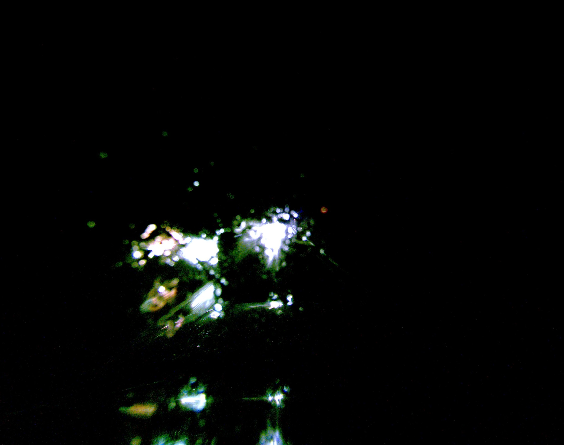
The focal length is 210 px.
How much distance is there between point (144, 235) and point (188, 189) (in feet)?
58.2

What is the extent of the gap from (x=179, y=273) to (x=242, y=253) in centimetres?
331

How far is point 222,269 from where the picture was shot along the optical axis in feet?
22.1

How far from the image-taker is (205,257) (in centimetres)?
751

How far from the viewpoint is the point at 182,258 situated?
735 cm

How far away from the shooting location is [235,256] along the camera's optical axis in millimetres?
9488

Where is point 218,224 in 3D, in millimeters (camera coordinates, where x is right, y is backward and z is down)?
(-3011, -9471, 143)

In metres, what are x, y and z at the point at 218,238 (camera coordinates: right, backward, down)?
(-2.54, -7.97, 0.62)

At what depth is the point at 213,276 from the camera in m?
6.01

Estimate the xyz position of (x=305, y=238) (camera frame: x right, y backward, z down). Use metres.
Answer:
(1.91, -20.28, 1.62)

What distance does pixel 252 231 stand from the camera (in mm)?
35174

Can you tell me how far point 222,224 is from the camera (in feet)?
31.6

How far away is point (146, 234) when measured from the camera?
139ft

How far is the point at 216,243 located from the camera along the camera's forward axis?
25.9ft
